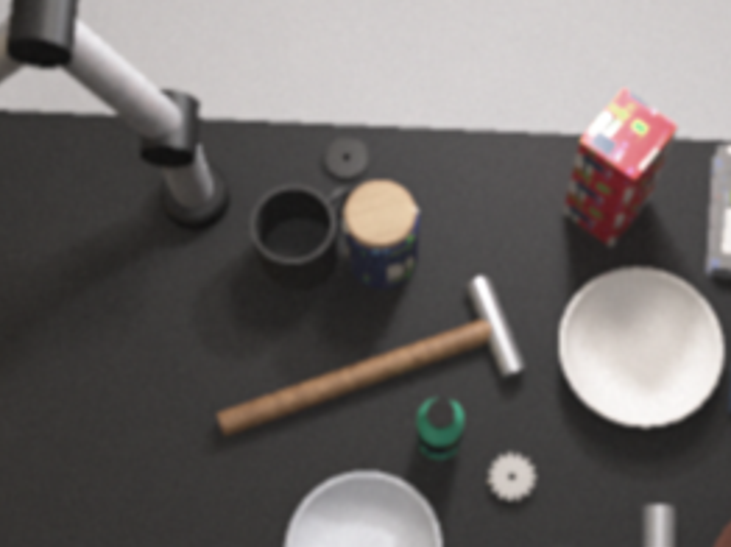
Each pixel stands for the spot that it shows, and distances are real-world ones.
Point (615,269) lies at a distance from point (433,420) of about 0.30 m.
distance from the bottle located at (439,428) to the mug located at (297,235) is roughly 0.30 m
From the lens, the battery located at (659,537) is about 1.41 m away.
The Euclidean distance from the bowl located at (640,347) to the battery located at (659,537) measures 0.21 m.
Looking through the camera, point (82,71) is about 1.26 m away.
